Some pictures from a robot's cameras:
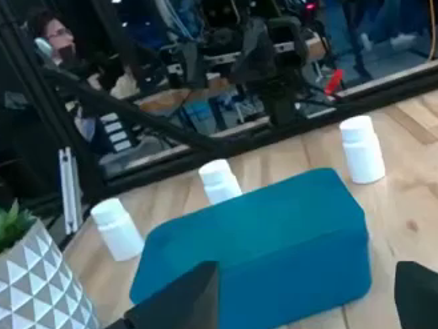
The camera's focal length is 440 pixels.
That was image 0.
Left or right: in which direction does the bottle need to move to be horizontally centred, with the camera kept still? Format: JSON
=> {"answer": "right"}
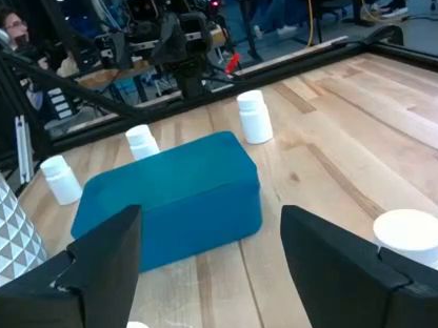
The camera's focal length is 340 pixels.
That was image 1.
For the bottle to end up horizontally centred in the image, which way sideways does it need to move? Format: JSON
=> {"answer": "right"}
